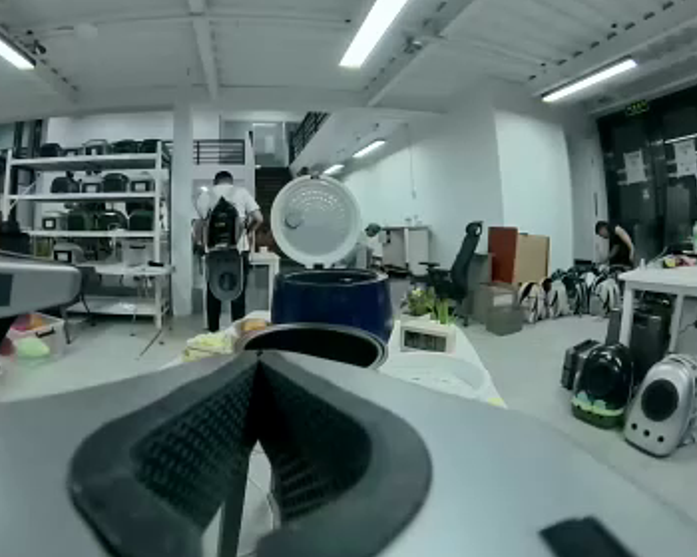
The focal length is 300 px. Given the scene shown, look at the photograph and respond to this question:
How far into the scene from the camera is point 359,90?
351.0 cm

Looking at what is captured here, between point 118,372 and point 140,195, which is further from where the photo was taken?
point 140,195

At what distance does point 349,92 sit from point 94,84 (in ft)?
10.908

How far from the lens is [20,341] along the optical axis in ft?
4.849

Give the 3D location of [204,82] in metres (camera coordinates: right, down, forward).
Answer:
(-1.631, -2.309, 2.760)

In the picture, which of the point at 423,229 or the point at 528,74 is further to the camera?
the point at 423,229

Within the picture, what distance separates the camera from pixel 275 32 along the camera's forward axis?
2075mm

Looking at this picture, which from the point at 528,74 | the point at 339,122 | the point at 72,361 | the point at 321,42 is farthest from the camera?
the point at 339,122

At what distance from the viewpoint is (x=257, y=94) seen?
3135mm

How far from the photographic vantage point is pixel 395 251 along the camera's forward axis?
509.3 centimetres

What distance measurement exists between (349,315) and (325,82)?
11.642 ft

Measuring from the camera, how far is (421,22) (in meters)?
2.131

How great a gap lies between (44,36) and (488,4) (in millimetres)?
4020

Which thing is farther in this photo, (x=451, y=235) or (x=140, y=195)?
(x=451, y=235)

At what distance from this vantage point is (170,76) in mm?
2469

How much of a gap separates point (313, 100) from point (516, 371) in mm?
3544

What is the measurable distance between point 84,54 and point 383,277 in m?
3.496

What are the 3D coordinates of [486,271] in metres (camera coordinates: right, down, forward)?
(1.593, -0.039, 3.528)

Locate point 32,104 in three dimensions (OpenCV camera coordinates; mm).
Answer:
(-4015, -2104, 2044)

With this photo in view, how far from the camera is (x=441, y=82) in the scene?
3344mm

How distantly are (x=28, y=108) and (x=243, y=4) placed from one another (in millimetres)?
3406

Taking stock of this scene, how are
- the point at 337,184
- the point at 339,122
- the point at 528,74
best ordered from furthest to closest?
the point at 339,122 > the point at 528,74 > the point at 337,184

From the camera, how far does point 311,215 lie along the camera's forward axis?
0.859m
